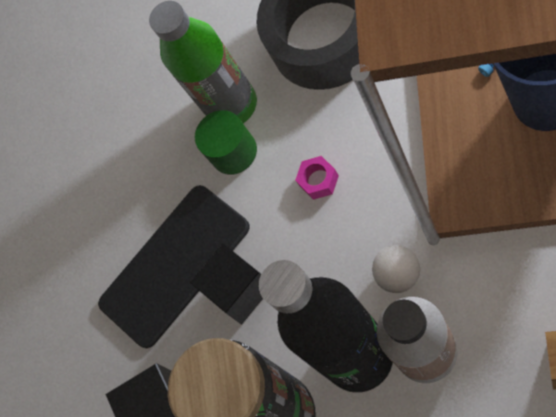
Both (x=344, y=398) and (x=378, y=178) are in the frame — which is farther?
(x=378, y=178)

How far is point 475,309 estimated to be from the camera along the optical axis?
0.801m

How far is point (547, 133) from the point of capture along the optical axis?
819 mm

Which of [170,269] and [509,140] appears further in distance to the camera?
[170,269]

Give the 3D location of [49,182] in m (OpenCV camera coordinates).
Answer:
(-0.224, -0.025, 0.959)

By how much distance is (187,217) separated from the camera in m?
0.894

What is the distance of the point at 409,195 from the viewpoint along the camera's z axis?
2.361 feet

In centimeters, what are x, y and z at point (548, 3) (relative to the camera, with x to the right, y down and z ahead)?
(14.8, -11.2, 53.4)

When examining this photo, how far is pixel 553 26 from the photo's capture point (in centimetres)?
52.9

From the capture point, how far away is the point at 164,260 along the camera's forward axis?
2.907 feet

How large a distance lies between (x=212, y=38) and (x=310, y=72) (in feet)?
0.343

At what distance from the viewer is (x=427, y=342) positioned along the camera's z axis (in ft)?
2.330

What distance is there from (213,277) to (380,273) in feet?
0.465

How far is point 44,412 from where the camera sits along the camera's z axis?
0.877 meters

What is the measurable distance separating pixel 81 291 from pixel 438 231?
33.3cm

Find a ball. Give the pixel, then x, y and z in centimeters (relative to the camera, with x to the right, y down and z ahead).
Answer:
(396,269), at (9.6, 4.9, 79.0)

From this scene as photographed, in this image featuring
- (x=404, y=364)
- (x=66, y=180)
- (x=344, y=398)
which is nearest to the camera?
(x=404, y=364)

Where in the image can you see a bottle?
(326,326)

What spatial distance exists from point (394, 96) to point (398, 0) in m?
0.327
